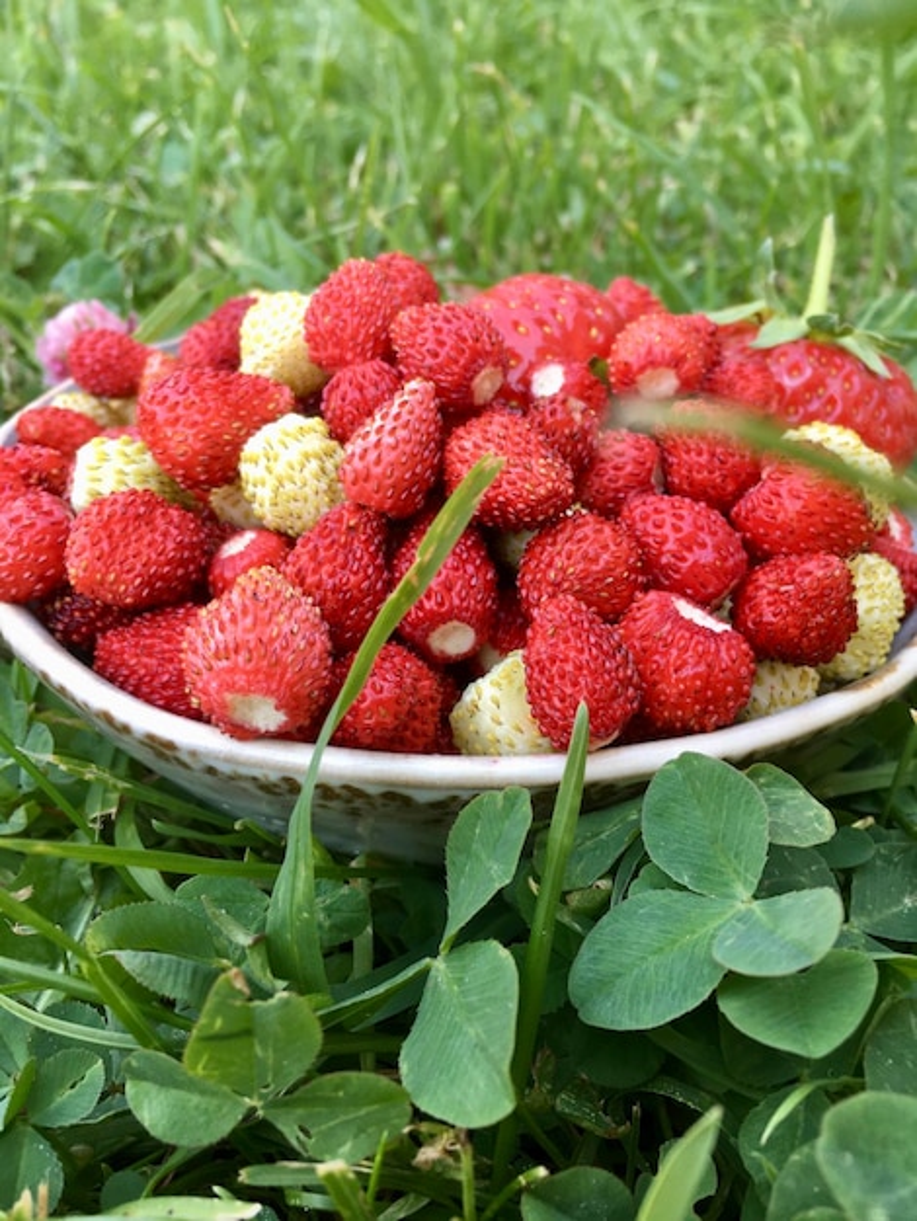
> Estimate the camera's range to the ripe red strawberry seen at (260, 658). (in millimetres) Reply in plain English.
The range from the camera to the ripe red strawberry seen at (260, 658) is 220 mm.
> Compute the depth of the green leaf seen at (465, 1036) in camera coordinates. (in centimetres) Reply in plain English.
The distance between the lens and the green leaf seen at (465, 1036) is 19.0 cm.
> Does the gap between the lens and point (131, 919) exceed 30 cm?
no
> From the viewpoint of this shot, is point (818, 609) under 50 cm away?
yes
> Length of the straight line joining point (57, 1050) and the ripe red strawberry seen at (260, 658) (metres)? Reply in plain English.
Taking depth into account, point (57, 1050) and the ripe red strawberry seen at (260, 658) are 0.048 m apart.
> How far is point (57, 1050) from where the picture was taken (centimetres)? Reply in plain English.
The depth of point (57, 1050) is 21.7 cm.
